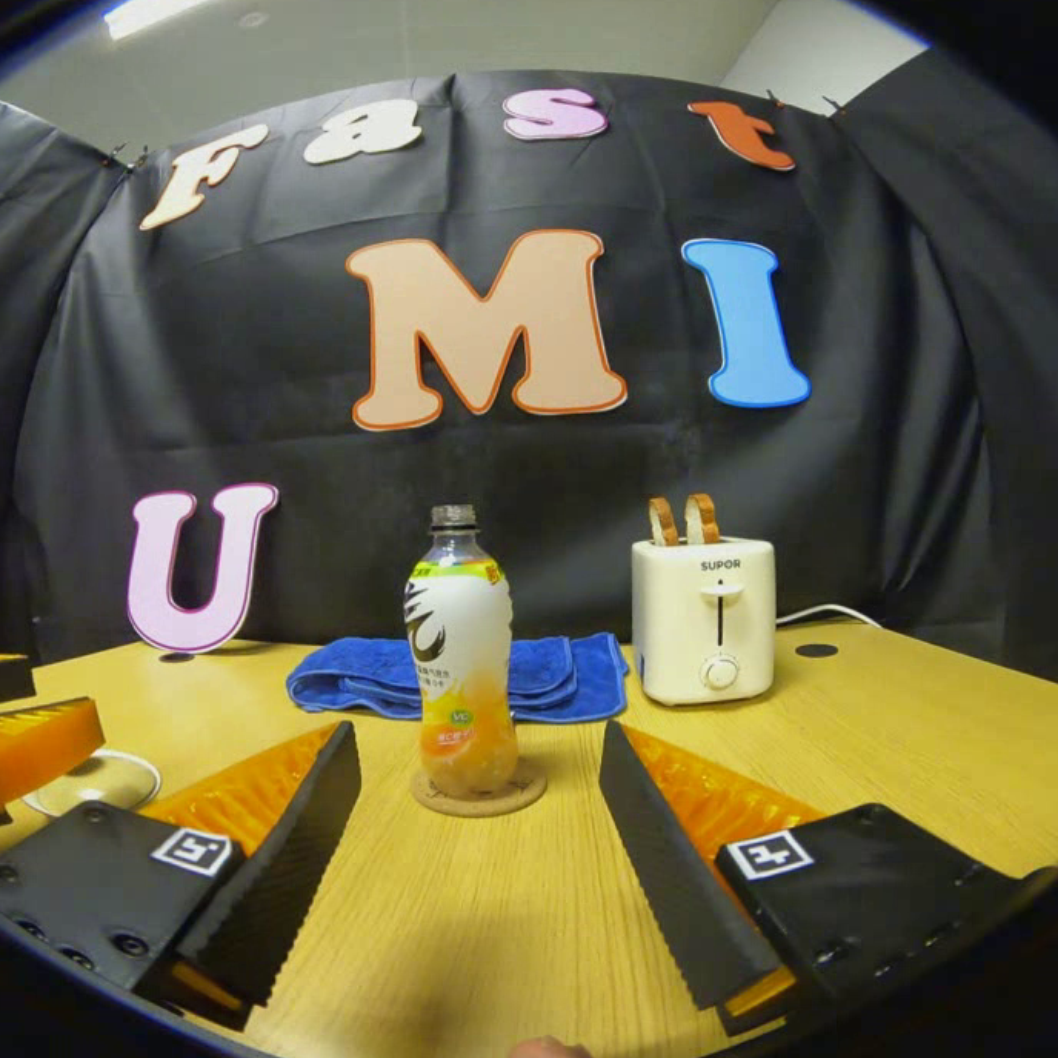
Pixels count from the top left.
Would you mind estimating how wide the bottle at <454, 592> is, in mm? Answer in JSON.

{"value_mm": 56}

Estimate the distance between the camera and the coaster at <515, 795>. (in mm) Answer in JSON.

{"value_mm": 282}

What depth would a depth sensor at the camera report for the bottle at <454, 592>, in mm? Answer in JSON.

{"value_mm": 265}

